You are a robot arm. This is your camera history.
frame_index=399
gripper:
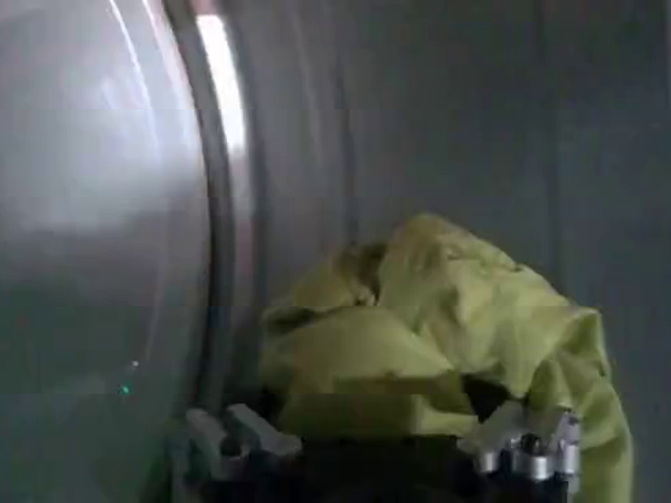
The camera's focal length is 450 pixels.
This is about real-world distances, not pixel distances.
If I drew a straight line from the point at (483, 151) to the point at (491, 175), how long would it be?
~0.5 inches
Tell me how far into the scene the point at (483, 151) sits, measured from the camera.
~9.1 inches
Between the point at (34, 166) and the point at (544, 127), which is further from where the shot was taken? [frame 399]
the point at (544, 127)
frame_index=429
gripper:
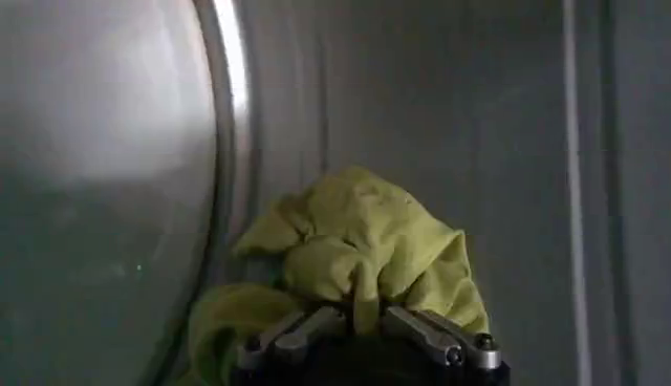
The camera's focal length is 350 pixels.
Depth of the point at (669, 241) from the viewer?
~8.5 inches
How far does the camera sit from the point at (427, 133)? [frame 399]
~8.9 inches
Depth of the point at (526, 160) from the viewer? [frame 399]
~9.2 inches
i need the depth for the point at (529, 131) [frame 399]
~9.1 inches
